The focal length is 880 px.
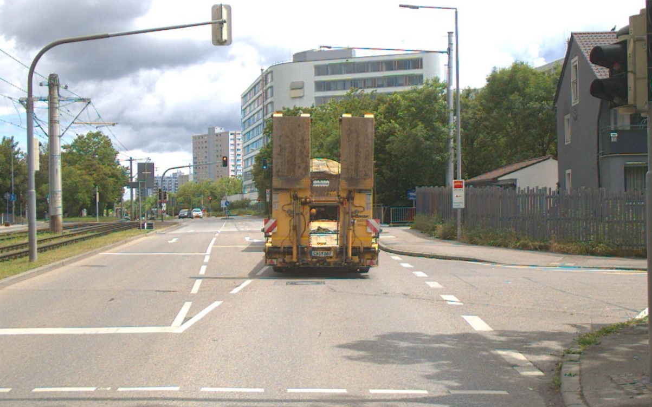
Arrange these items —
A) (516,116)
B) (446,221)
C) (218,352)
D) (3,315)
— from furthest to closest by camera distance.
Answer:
(516,116) → (446,221) → (3,315) → (218,352)

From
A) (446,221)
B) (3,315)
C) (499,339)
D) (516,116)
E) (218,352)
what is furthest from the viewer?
(516,116)

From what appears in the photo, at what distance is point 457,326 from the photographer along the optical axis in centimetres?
1153

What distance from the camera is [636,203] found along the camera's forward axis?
89.1 ft

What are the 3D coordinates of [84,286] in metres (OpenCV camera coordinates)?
(-4.63, 1.51, 16.74)

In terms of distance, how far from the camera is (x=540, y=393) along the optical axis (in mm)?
7422

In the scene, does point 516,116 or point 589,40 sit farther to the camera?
point 516,116

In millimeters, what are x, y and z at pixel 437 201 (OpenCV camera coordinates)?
(4725, -75, 37068)

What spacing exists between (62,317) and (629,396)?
7761mm

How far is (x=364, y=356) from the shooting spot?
8.96 metres

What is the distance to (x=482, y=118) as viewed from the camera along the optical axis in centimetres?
5357

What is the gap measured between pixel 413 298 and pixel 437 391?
25.2 ft

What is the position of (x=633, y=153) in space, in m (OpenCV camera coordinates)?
(12.46, -1.94, 35.54)

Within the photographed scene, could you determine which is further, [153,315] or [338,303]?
[338,303]

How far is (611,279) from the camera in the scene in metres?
20.0

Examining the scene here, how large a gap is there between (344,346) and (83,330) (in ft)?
10.8

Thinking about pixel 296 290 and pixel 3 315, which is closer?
pixel 3 315

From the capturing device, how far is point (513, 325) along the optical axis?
11786mm

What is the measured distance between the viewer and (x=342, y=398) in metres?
7.13

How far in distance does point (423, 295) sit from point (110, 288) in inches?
227

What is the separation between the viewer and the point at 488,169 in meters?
55.7

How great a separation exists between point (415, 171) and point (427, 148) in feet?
8.77

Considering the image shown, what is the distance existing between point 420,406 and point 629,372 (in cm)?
216
